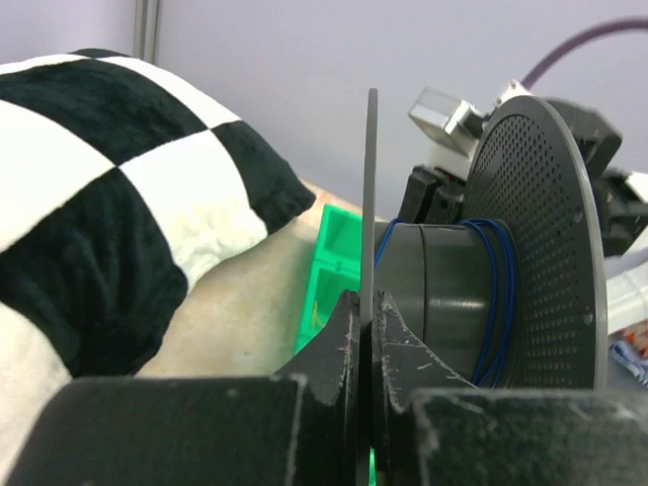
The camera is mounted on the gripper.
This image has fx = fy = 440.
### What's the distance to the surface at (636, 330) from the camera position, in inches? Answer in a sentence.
Looking through the camera, the surface at (636, 330) is about 29.7 inches away.

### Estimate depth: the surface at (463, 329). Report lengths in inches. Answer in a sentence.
Seen from the camera, the surface at (463, 329) lies at a depth of 6.6 inches.

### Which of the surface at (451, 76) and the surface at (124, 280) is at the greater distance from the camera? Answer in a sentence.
Of the pair the surface at (451, 76) and the surface at (124, 280), the one farther out is the surface at (451, 76).

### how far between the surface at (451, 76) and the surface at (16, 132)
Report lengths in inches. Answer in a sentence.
The actual distance between the surface at (451, 76) and the surface at (16, 132) is close to 23.2 inches.

